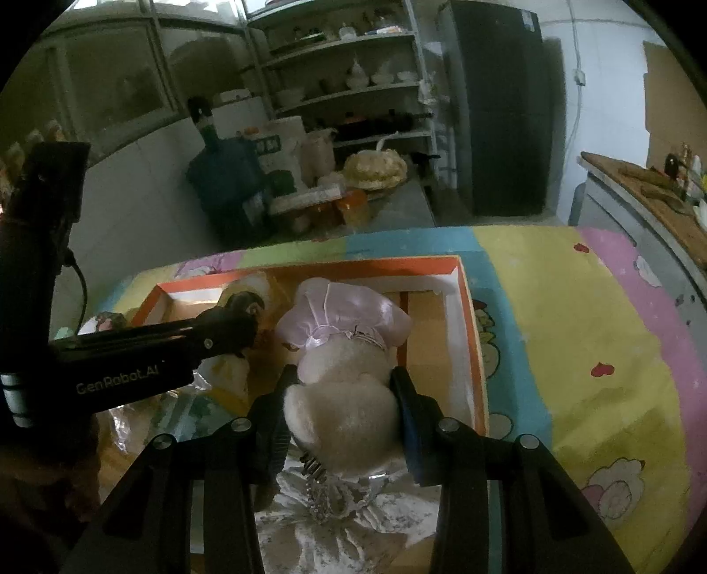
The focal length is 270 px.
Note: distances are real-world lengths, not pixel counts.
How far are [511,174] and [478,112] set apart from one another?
0.482m

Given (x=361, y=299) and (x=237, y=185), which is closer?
(x=361, y=299)

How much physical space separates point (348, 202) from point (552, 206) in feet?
5.783

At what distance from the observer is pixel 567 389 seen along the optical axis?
11.8 centimetres

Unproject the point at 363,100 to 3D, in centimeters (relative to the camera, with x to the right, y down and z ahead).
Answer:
(11.1, -140.7, 152.2)

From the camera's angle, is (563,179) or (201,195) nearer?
(201,195)

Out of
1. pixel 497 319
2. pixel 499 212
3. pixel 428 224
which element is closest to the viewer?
pixel 497 319

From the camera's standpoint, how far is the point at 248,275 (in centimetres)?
20.3

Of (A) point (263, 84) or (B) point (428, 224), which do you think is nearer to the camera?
(B) point (428, 224)

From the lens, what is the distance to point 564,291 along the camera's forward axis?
0.169 metres

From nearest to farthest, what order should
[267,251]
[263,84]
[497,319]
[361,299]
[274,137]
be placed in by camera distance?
[361,299]
[497,319]
[267,251]
[274,137]
[263,84]

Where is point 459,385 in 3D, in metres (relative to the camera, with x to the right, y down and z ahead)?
(0.063, 0.047, 0.140)

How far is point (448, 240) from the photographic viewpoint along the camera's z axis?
245 mm

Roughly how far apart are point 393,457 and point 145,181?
930mm

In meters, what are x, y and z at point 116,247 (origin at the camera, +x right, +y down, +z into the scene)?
(-0.620, -0.146, 0.523)

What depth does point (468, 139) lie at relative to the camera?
1.324 metres

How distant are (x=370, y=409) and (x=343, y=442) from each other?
0.015 meters

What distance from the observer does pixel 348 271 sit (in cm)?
19.7

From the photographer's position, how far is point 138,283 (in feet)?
1.163

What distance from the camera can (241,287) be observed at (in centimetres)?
18.9

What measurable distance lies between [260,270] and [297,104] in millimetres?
1742

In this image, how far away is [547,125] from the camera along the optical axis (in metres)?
1.106

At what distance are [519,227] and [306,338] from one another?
0.250m
